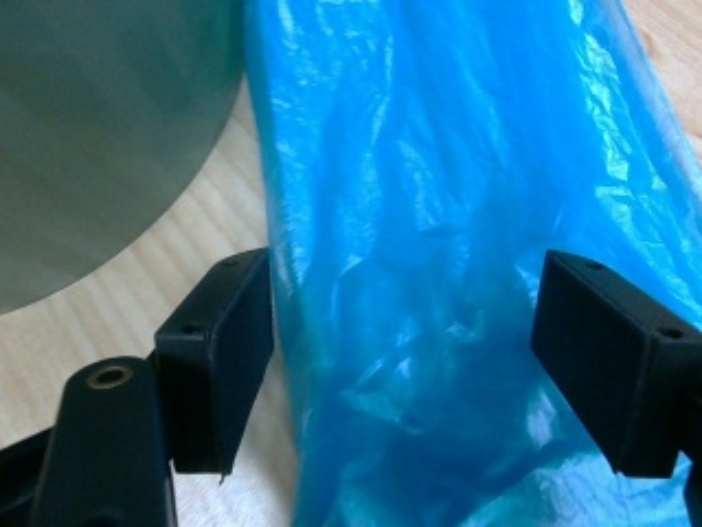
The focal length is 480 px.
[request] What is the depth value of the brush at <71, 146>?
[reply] No brush in view, so I can't say.
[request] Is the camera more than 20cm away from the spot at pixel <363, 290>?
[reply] no
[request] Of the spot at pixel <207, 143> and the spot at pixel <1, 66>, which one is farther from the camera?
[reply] The spot at pixel <207, 143>, it's more distant.
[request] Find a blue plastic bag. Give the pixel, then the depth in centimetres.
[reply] <442, 273>, 11.7cm
